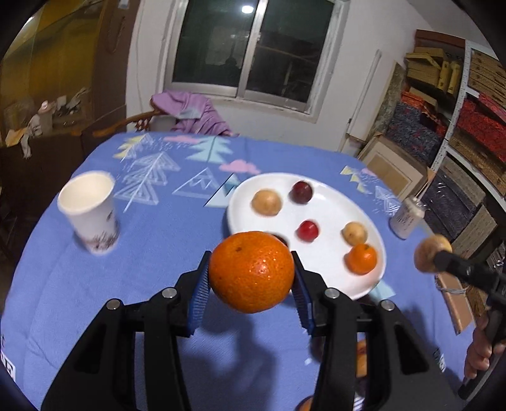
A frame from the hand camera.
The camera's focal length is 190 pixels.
To grasp the mandarin near (252, 267), the gripper must open about 4.5 centimetres.
In the real scene, the paper cup near (85, 199) and the white plate near (329, 207) are separated by 39.0 centimetres, point to point.
